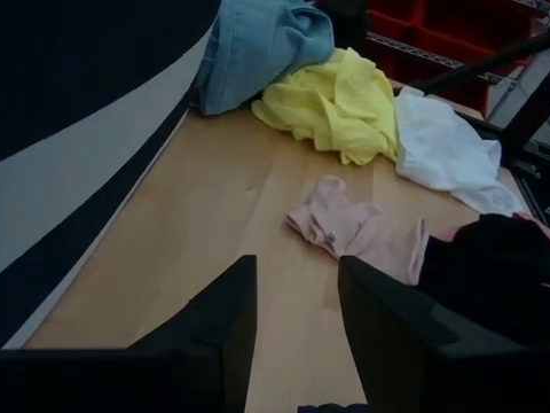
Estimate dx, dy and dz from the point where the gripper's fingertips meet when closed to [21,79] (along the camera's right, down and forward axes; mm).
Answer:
(-97, -65, 19)

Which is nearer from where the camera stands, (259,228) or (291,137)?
(259,228)

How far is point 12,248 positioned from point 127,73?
0.357 ft

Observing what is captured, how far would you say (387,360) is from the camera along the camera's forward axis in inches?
2.94

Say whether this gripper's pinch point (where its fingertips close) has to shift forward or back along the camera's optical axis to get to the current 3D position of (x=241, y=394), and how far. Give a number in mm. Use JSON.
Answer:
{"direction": "back", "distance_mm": 29}

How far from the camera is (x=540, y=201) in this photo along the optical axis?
0.72 metres

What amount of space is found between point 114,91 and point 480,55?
81.62 inches

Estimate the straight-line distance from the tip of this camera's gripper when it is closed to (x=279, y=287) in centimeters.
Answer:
22.7

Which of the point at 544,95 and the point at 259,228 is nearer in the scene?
the point at 259,228

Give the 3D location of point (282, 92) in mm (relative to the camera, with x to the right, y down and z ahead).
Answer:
(10, -153, 500)

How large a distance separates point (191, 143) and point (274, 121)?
0.13 meters

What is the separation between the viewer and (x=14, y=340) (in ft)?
0.72

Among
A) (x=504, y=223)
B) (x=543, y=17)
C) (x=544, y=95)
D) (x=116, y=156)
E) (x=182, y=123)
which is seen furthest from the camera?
(x=543, y=17)

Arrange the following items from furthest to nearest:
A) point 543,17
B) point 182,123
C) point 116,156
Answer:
point 543,17 → point 182,123 → point 116,156

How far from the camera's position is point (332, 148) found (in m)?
0.50

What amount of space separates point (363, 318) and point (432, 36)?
2.09 m

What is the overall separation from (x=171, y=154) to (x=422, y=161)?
33.2 centimetres

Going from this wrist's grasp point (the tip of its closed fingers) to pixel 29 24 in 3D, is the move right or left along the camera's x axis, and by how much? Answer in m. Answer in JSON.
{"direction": "left", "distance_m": 0.089}

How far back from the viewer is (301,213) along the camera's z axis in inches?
15.71

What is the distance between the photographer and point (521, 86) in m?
2.55

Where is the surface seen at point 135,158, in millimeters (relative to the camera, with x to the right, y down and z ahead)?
(-110, -38, 291)

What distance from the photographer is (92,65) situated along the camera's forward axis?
0.551 ft

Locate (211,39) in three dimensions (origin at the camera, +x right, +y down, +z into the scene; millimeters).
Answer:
(-78, -205, 455)

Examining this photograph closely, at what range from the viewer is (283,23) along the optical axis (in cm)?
50.9

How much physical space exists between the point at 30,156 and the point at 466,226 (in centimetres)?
36.6

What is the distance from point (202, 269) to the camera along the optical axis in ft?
1.05

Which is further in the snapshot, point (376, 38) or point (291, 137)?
point (376, 38)
